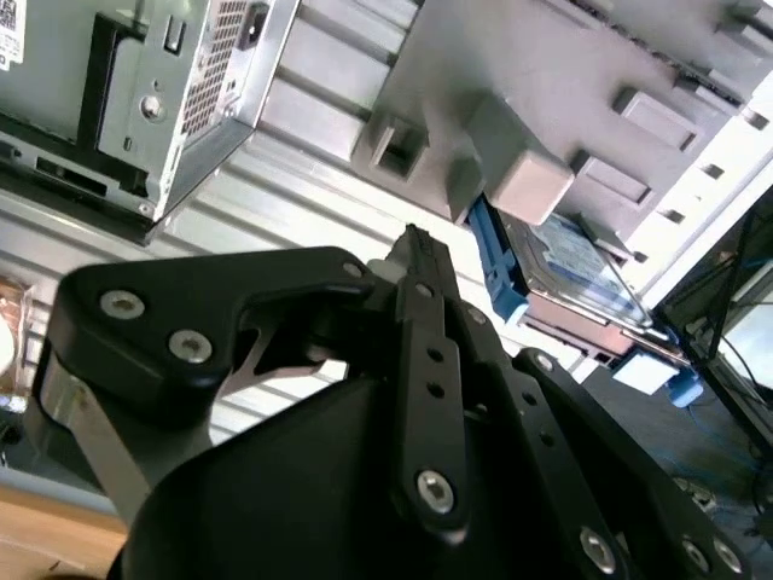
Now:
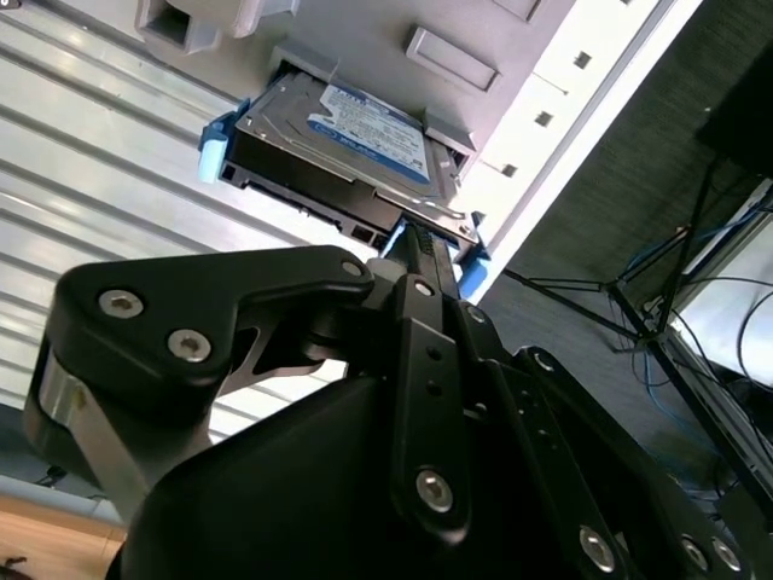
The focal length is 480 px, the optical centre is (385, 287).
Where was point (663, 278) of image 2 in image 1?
[706, 300]
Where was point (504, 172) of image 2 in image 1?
[636, 258]
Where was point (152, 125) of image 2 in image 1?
[342, 223]
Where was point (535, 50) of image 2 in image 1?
[681, 169]
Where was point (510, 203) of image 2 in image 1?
[641, 284]
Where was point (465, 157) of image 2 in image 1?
[624, 260]
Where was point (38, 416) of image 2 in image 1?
on the gripper
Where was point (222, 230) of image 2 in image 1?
hidden
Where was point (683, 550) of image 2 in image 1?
on the gripper
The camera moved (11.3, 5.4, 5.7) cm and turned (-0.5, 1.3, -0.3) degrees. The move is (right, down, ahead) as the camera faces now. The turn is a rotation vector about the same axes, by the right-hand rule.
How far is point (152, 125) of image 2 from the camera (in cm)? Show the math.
In image 1: (342, 223)
Lens distortion: small
Corrected for the turn = (342, 223) rotated by (0.5, -1.3, 0.3) degrees = (331, 218)
Parallax in x = 331 - 152 = 179 px
Pixels from centre = 331 - 385 = -54 px
Depth = (focal length * move right - pixels from centre * move ahead) / parallax = (480 * 11.3 - (-54) * 5.7) / 179 = (5424 - (-307.8)) / 179 = 5731.8 / 179 = 32.0 cm
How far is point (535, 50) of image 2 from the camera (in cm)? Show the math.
In image 1: (681, 169)
Lens distortion: small
Corrected for the turn = (681, 169) rotated by (0.5, -1.3, 0.3) degrees = (667, 168)
Parallax in x = 667 - 535 = 132 px
Pixels from centre = 667 - 385 = 282 px
Depth = (focal length * move right - pixels from centre * move ahead) / parallax = (480 * 11.3 - 282 * 5.7) / 132 = (5424 - 1607.4) / 132 = 3816.6 / 132 = 28.9 cm
